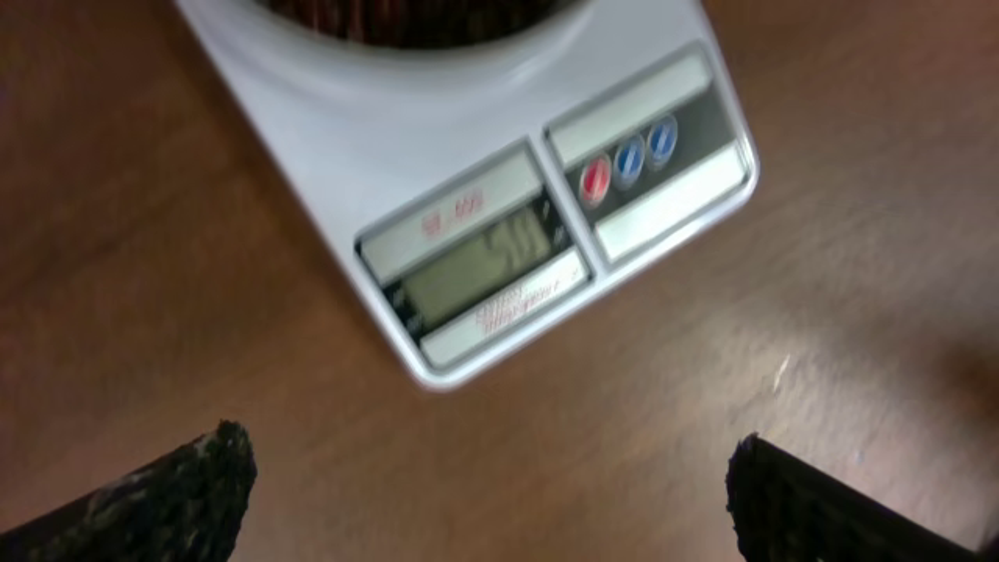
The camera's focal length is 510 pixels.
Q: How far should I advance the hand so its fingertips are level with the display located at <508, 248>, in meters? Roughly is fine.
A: 0.09 m
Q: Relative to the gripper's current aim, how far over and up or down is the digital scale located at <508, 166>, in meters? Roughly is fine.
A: 0.00 m right, 0.03 m up
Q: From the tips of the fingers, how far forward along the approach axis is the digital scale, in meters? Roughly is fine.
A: 0.10 m
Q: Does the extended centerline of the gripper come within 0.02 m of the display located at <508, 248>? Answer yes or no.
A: Yes
